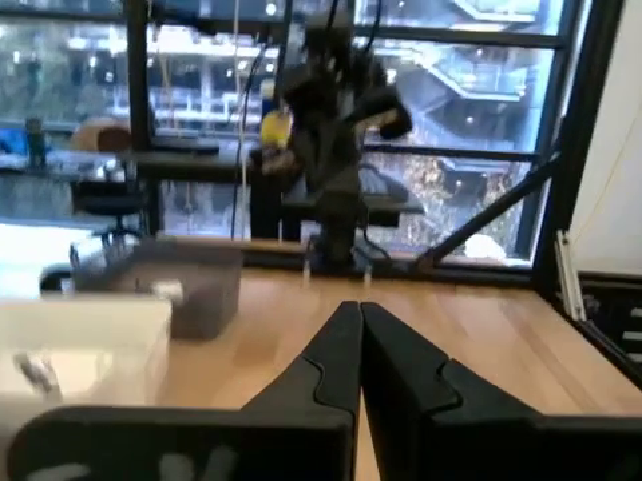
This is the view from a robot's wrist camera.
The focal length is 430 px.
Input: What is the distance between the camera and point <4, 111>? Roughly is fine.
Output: 324 centimetres
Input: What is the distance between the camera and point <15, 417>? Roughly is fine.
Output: 33 centimetres
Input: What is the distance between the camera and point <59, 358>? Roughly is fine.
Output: 41 centimetres
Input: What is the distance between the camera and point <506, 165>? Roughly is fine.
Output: 362 centimetres
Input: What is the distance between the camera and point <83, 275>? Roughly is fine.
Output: 58 centimetres
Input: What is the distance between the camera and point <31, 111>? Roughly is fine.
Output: 325 centimetres
